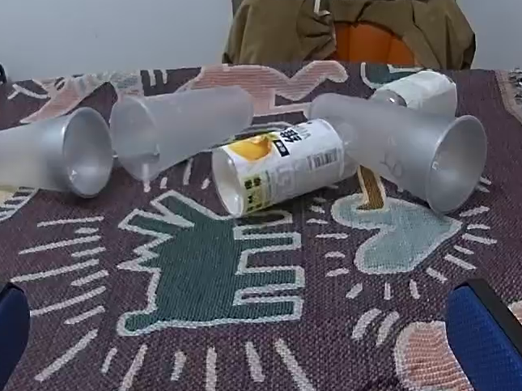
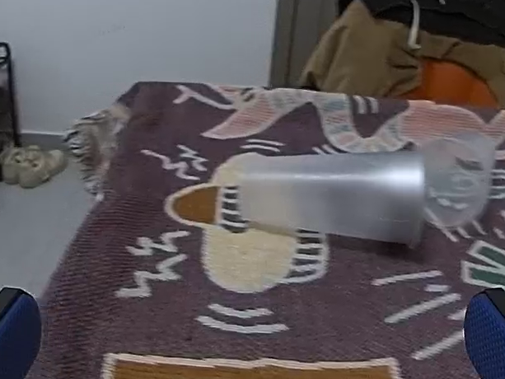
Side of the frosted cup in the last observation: right.
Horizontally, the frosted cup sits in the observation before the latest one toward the left.
